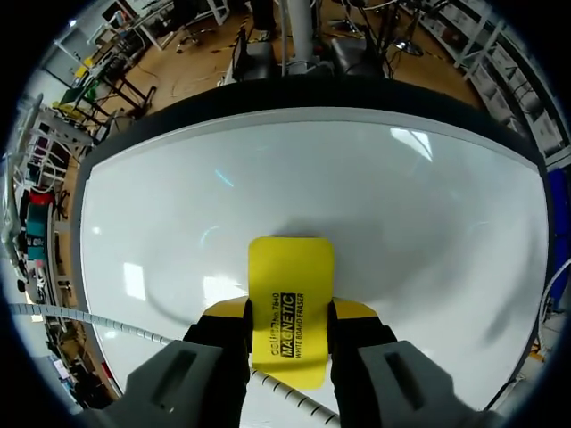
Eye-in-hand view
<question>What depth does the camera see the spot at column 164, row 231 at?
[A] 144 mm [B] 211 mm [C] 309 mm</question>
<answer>A</answer>
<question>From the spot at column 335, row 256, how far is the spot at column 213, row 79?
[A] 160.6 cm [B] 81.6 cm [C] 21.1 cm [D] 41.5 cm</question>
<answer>A</answer>
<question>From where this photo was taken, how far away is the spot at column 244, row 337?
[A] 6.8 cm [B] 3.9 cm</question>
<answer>A</answer>
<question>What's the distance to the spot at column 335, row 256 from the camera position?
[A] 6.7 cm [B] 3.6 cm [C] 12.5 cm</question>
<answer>C</answer>
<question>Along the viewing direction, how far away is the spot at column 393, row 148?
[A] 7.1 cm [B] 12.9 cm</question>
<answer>B</answer>
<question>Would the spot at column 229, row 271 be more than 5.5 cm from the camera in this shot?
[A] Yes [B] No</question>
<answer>A</answer>
